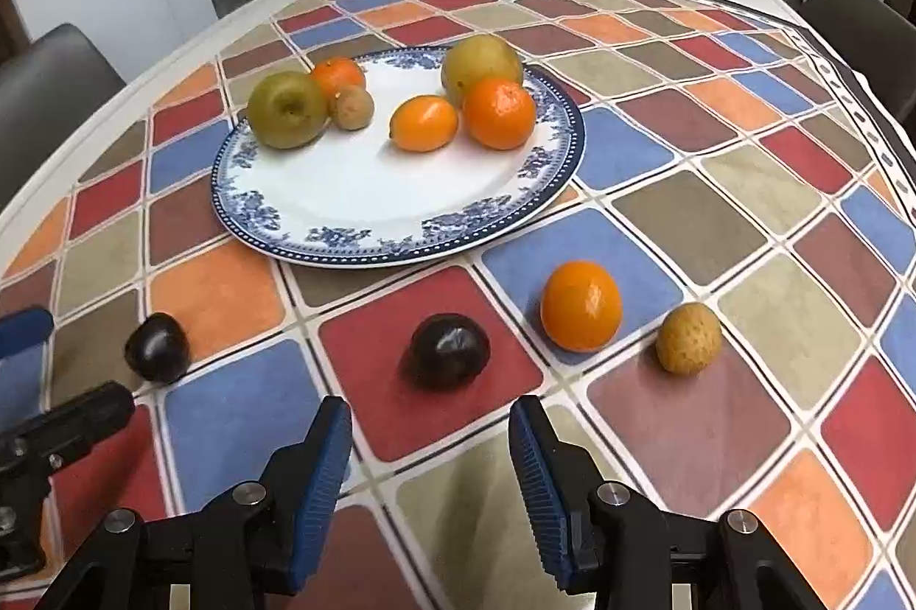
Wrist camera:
Question: The blue-and-white plate @ (347, 199) is fixed in place; which horizontal direction should the orange @ (580, 298) be shifted to reach it?
Answer: left

Question: With the orange @ (580, 298) as the fixed target, is the blue-and-white plate @ (347, 199) moved down or up in the image?
Answer: down

Question: Would a 2.1 inches gap between the fingers be wide enough for the dark round fruit @ (449, 348)? (yes/no)
Answer: Yes.

